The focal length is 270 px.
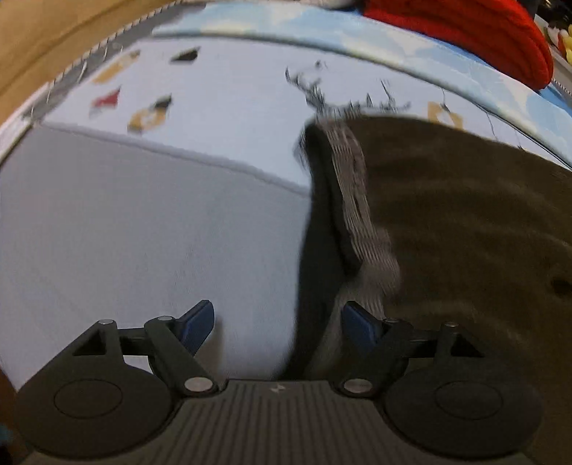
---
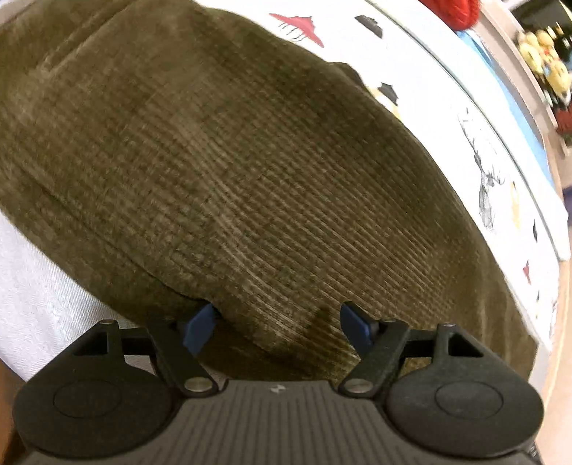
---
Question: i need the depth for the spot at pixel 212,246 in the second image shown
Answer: It's roughly 5.6 inches from the lens.

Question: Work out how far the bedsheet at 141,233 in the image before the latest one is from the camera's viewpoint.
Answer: Depth: 9.1 inches.

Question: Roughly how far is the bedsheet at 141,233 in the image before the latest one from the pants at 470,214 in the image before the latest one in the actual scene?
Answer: Approximately 12.2 inches.

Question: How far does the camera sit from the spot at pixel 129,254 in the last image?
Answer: Roughly 5.0 inches.

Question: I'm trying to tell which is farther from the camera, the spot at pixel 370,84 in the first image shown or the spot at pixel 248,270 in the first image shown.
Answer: That's the spot at pixel 370,84 in the first image shown.

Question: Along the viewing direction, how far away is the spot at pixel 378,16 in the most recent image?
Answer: 13.5 inches, roughly.

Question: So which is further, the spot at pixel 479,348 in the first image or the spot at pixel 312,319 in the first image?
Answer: The spot at pixel 312,319 in the first image is farther.

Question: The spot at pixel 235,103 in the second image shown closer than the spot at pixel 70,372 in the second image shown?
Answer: no

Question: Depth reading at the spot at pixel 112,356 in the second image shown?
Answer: I'd say 2.5 inches.

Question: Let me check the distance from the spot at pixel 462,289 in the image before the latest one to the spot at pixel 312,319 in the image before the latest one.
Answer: That's roughly 4.8 inches.

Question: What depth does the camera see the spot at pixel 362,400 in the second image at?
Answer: Maybe 2.1 inches.

